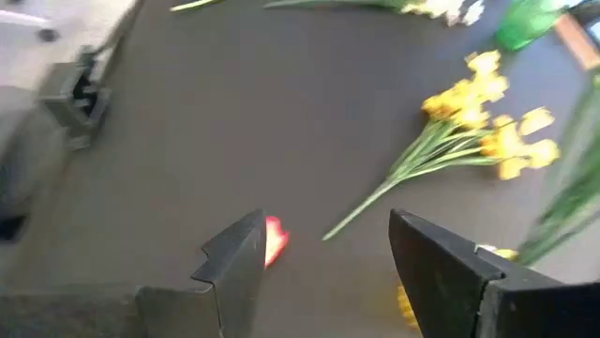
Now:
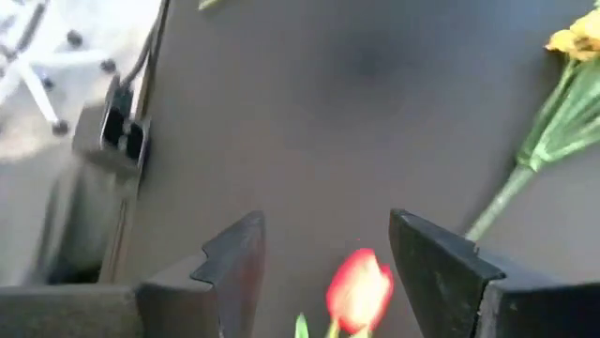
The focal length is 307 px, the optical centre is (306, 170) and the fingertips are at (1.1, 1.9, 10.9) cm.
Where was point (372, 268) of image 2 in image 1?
[271, 229]
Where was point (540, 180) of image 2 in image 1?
[398, 191]
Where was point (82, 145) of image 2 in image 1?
[48, 95]
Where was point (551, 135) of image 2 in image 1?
[410, 163]
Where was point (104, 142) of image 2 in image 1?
[71, 97]
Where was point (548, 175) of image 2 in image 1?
[404, 189]
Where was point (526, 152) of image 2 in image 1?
[392, 171]
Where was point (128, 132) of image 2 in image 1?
[91, 94]
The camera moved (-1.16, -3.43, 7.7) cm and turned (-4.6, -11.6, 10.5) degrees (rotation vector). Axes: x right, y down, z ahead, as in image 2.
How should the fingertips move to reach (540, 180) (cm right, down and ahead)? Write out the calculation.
Same point in image 1: (398, 191)
Lens distortion: small
With the camera's turn undone = (398, 191) rotated by (4.6, 11.6, -10.5) degrees = (471, 142)
Disparity in x = 471 - 540 = -69 px
Pixels from centre = 471 - 306 = 165 px
Depth = (focal length × move right - pixels from centre × move ahead) / disparity = (307 × (-1.16) - 165 × 7.7) / (-69) = (-356.12 - 1270.5) / (-69) = -1626.62 / (-69) = 23.6 cm
Right of the camera ≈ 18.3 cm
Down from the camera ≈ 0.8 cm
From the fingertips = (right, down, depth) - fingertips = (18.3, 0.8, 23.6) - (1.1, 1.9, 10.9) = (17.2, -1.1, 12.7) cm
Between the fingers? no
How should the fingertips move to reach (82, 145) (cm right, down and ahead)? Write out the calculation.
Same point in image 1: (48, 95)
Lens distortion: small
With the camera's turn undone = (48, 95) rotated by (4.6, 11.6, -10.5) degrees = (127, 118)
Disparity in x = 127 - 82 = 45 px
Pixels from centre = 127 - 306 = -179 px
Depth = (focal length × move right - pixels from centre × move ahead) / disparity = (307 × (-1.16) - (-179) × 7.7) / 45 = (-356.12 - (-1378.3)) / 45 = 1022.18 / 45 = 22.7 cm
Right of the camera ≈ -16.8 cm
Down from the camera ≈ -1.9 cm
From the fingertips = (right, down, depth) - fingertips = (-16.8, -1.9, 22.7) - (1.1, 1.9, 10.9) = (-17.9, -3.8, 11.8) cm
Between the fingers? no
